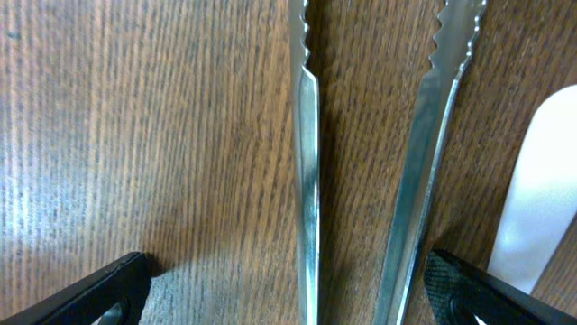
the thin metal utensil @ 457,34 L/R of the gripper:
right
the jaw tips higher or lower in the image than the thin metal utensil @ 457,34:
lower
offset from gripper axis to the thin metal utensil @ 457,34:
right by 4.5 cm, then up by 6.9 cm
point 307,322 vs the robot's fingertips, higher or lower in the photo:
lower
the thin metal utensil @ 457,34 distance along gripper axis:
1.2 cm
